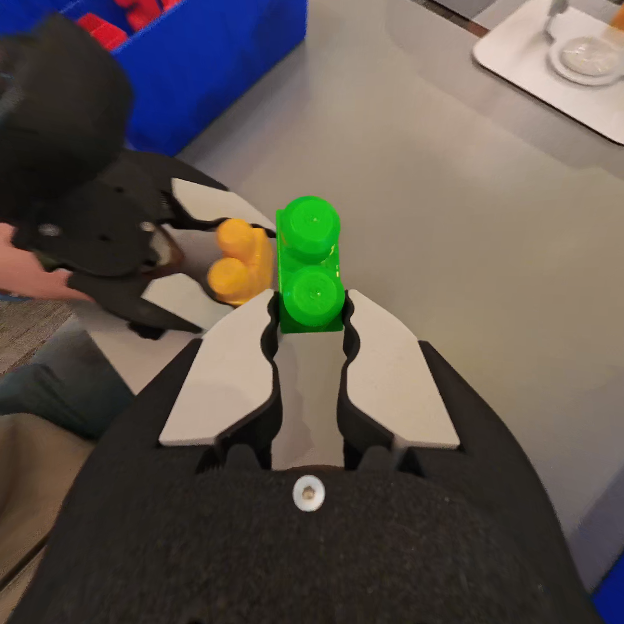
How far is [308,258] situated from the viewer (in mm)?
122

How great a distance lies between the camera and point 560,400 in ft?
0.717

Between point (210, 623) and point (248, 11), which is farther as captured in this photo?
point (248, 11)

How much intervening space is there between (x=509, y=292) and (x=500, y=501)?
0.251m

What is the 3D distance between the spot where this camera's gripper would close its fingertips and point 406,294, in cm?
13.8

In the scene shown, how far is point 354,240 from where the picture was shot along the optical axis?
265mm

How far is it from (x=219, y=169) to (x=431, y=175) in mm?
234

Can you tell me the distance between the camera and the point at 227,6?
0.804 ft

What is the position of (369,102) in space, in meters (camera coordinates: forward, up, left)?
(0.317, 0.254, -0.070)

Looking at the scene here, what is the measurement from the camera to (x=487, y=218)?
0.268m

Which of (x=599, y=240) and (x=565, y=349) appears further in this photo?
(x=599, y=240)

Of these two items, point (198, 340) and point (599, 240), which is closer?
point (198, 340)

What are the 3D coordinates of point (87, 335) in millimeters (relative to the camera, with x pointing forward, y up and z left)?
(409, -37, 351)

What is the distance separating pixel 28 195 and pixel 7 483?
330mm

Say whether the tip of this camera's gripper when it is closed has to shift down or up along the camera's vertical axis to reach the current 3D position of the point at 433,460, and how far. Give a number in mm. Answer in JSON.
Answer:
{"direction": "down", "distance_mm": 42}

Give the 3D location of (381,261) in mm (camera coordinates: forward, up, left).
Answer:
(258, 50, -68)

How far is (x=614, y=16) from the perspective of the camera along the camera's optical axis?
345mm

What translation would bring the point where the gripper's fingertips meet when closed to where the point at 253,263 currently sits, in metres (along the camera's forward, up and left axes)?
(0.053, 0.027, 0.044)

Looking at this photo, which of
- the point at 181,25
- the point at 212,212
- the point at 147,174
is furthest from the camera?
the point at 181,25

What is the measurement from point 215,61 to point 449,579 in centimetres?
39.5

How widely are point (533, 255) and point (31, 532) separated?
538mm

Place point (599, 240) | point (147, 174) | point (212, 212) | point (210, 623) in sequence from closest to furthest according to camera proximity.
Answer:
point (210, 623), point (147, 174), point (212, 212), point (599, 240)

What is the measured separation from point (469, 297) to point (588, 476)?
16.1cm

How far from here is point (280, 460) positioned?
0.691 ft

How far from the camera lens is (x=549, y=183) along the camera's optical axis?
278 millimetres

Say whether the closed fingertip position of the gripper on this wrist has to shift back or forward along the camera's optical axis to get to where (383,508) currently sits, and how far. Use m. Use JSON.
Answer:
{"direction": "back", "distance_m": 0.096}

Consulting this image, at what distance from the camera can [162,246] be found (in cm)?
18.8
